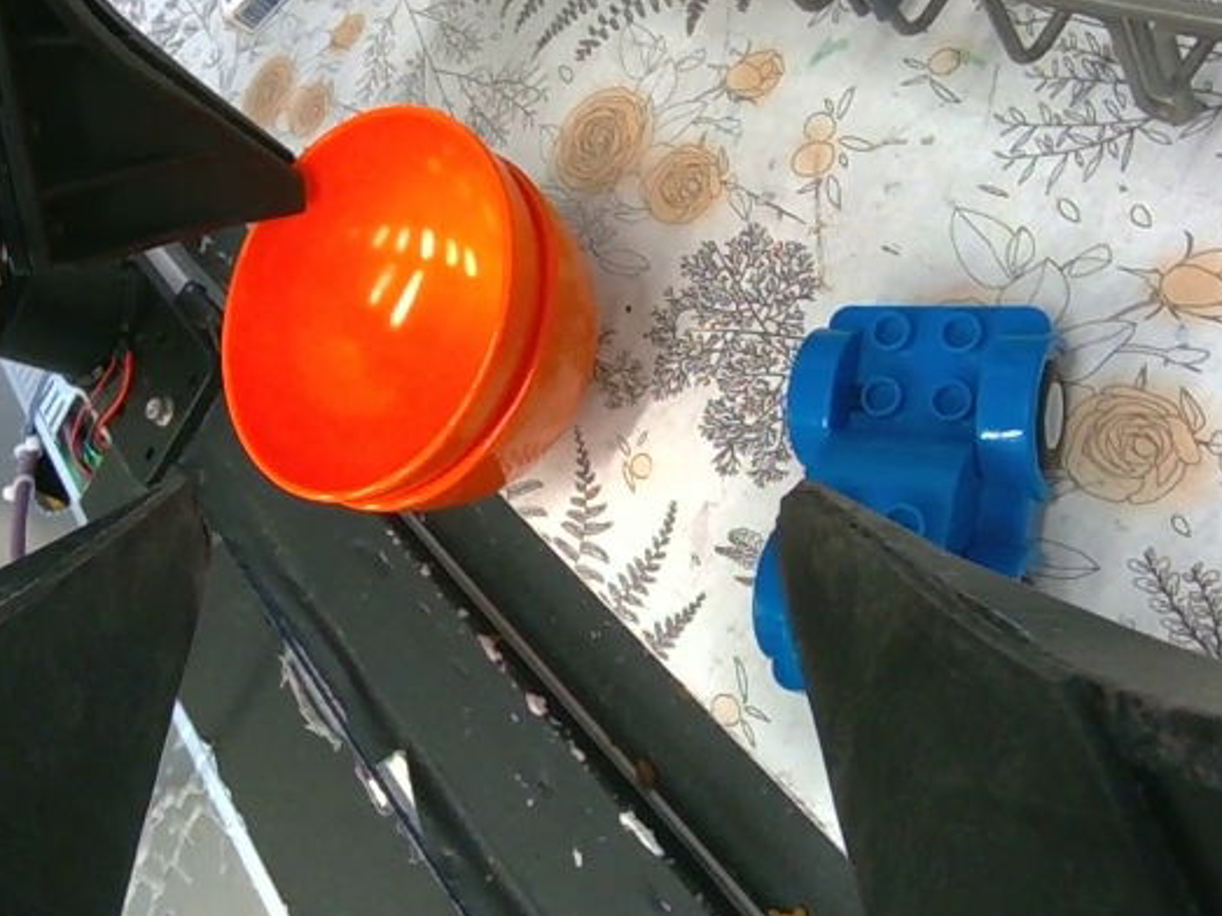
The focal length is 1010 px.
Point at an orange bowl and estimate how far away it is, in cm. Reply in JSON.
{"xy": [384, 286], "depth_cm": 31.4}
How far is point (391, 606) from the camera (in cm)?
35.0
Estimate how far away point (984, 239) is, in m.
0.26
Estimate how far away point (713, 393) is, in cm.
29.2
